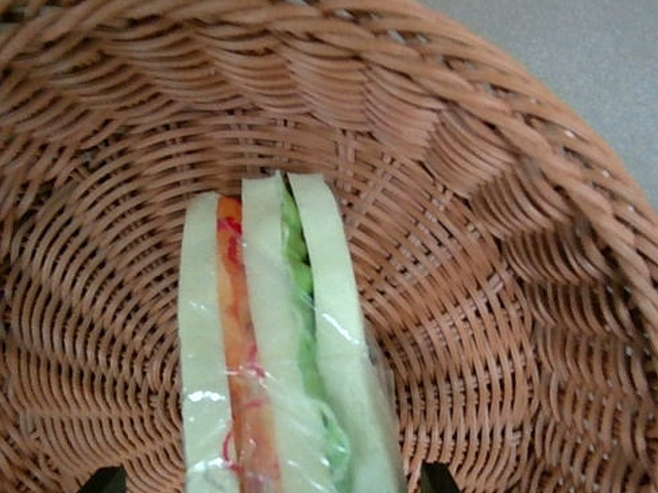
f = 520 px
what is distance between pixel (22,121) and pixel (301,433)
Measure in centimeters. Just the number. 13.0
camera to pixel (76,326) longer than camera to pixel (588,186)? yep
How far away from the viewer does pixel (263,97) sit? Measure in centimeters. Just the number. 16.5
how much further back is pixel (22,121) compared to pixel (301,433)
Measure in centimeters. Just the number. 4.6
